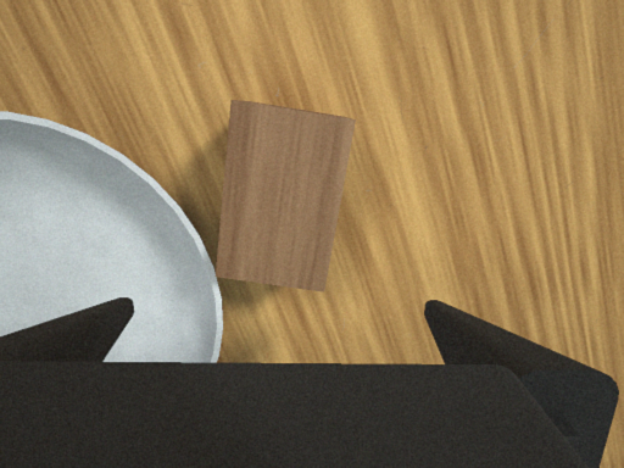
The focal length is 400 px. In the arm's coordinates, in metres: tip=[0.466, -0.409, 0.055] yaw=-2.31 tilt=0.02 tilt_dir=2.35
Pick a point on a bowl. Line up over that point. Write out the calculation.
Bowl: at (100, 245)
Going straight down, the gripper lands at: (286, 265)
Offset right in the image ≈ -0.106 m
Offset up in the image ≈ -0.010 m (measured parallel to the ground, though from here the point appears above the landing spot)
Image right, in the arm's axes = (cos(yaw), sin(yaw)) = (cos(-2.31), sin(-2.31)) = (-0.674, -0.739)
Image up, in the arm's axes = (-sin(yaw), cos(yaw)) = (0.739, -0.674)
Move = offset right · image right + offset up · image up = -0.106 · (-0.674, -0.739) + (-0.010) · (0.739, -0.674) = (0.064, 0.085) m
Goal = tip + move = (0.466, -0.409) + (0.064, 0.085) = (0.530, -0.324) m
Length of the move = √(0.064² + 0.085²) = 0.106 m
Lined up already (within 0.02 m)? 0.106 ≥ 0.02, so no
